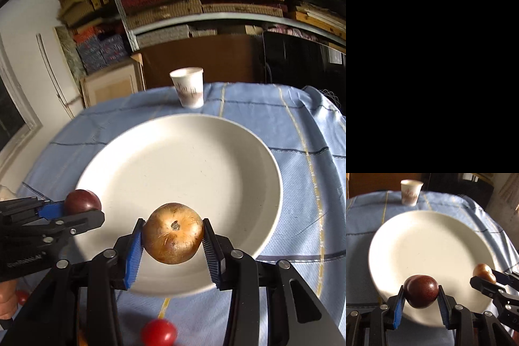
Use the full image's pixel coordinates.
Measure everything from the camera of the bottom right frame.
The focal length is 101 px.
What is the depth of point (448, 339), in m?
0.126
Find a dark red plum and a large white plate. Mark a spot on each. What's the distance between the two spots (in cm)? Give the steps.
Dark red plum: at (421, 293), depth ≈ 9.4 cm
Large white plate: at (430, 247), depth ≈ 21.4 cm
Gap across the image ≈ 6.7 cm
Depth gap = 21.4 − 9.4 = 12.0 cm
Total distance = √(gap across the image² + depth gap²) = √(6.7² + 12.0²) = 13.7 cm
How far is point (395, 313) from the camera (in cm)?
7.2
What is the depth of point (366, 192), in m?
0.752
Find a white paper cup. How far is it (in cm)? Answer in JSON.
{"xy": [411, 192], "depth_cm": 25.9}
